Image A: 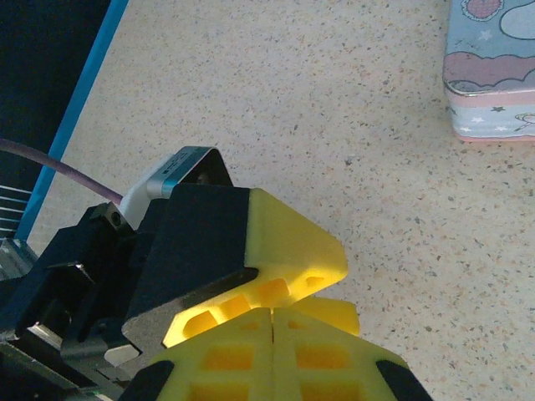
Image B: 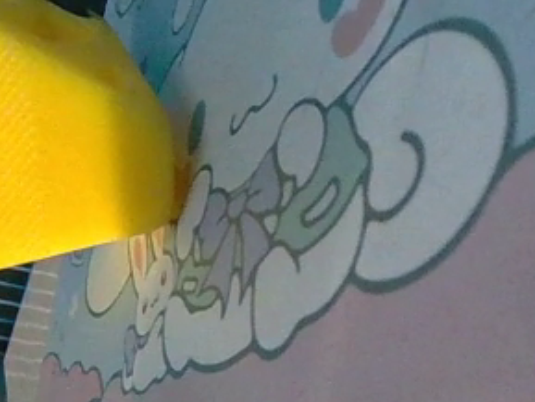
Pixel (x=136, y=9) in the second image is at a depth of 6.1 inches.
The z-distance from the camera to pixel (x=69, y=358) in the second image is 5.2 inches.
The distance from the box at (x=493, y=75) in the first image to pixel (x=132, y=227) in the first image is 7.7 inches.
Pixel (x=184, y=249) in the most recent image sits 3.8 inches from the camera.
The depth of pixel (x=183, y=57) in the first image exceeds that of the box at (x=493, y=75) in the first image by 10.0 inches.
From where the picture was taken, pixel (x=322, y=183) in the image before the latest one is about 11.1 inches away.
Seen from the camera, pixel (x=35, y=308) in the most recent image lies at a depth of 23.3 inches.
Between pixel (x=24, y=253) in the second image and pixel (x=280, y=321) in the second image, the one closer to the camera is pixel (x=280, y=321) in the second image.
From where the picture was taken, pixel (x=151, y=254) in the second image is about 4.2 inches away.
